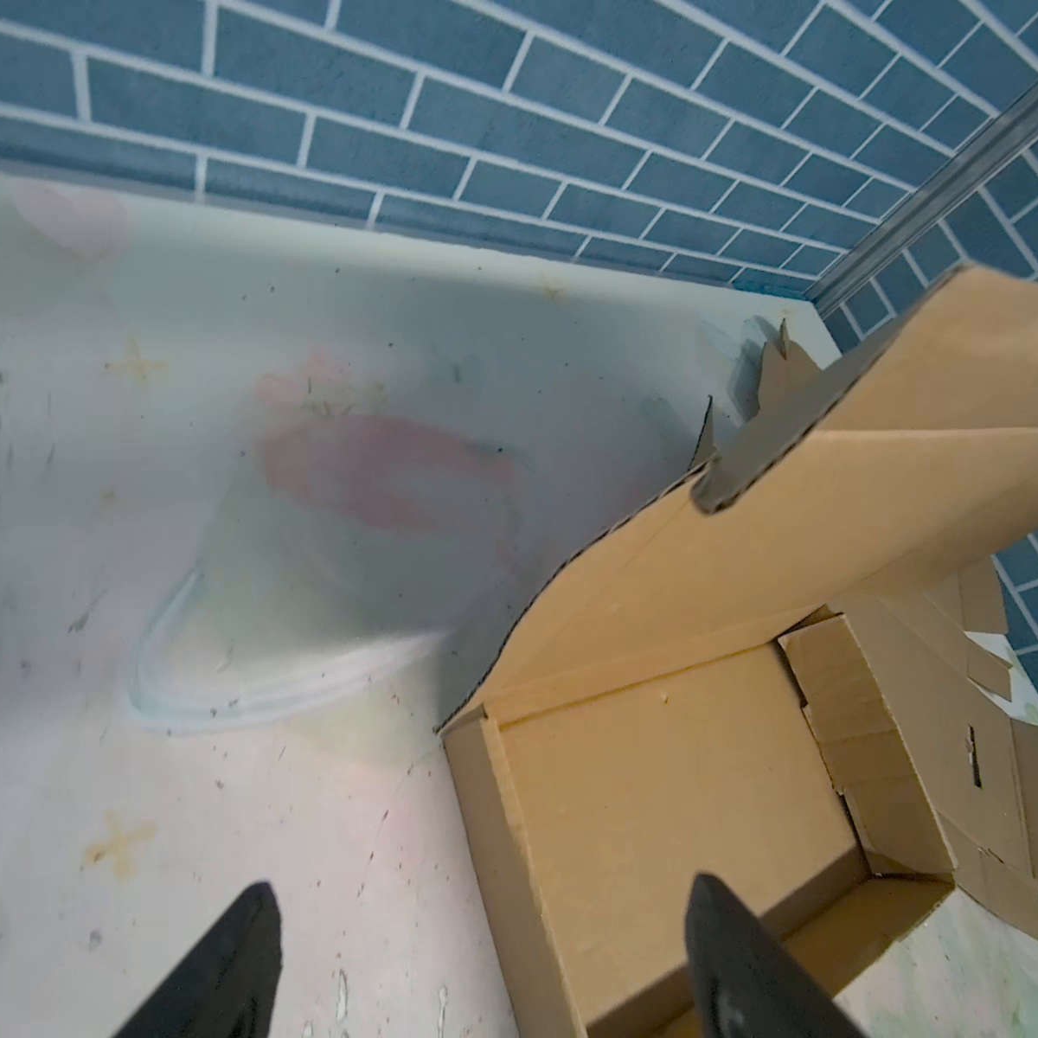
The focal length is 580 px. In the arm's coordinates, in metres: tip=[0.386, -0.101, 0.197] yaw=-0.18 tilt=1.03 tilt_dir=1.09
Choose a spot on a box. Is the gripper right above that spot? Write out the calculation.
Box: pixel (728, 711)
Spot straight below the gripper: (269, 908)
Gap right in the picture ≈ 0.285 m
Gap up in the picture ≈ 0.107 m
Picture right, in the arm's axes = (cos(yaw), sin(yaw)) = (cos(-0.18), sin(-0.18)) = (0.984, -0.179)
Picture up, in the arm's axes = (-sin(yaw), cos(yaw)) = (0.179, 0.984)
Move = gap right × picture right + gap up × picture up = 0.285 × (0.984, -0.179) + 0.107 × (0.179, 0.984) = (0.300, 0.054) m
Target = tip + move = (0.386, -0.101) + (0.300, 0.054) = (0.686, -0.047) m
Distance to move = √(0.300² + 0.054²) = 0.305 m
Lined up (within 0.02 m)? 0.305 ≥ 0.02, so no
